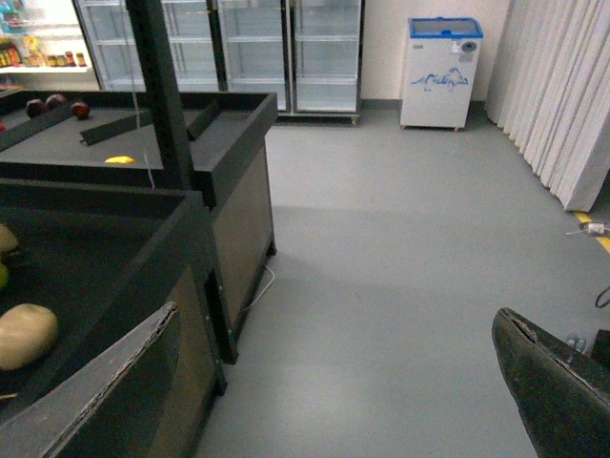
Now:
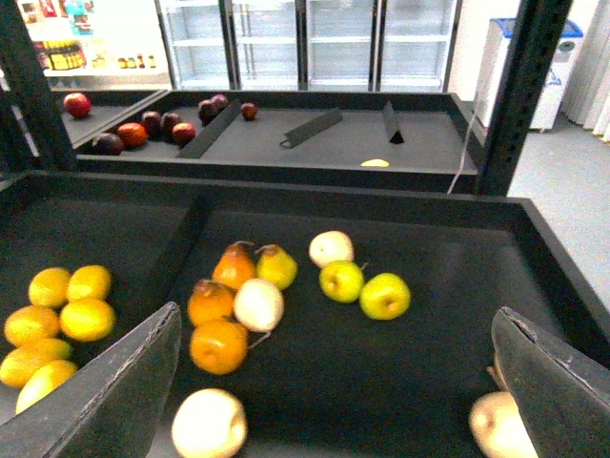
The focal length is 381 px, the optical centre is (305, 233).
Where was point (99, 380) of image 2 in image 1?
on the gripper
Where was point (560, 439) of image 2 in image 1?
on the gripper
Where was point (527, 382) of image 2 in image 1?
on the gripper
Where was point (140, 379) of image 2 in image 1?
on the gripper
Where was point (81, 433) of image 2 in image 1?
on the gripper
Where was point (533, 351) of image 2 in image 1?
on the gripper
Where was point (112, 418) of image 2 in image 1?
on the gripper
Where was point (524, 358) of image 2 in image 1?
on the gripper
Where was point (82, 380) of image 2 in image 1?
on the gripper
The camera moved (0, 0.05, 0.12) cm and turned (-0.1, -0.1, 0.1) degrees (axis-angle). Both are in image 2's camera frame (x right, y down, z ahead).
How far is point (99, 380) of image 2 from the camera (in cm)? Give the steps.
Same point in image 1: it moves with the camera, so can't triangulate
Depth ≈ 7.0 cm
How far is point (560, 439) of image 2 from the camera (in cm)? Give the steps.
Same point in image 1: it moves with the camera, so can't triangulate
Depth ≈ 7.7 cm
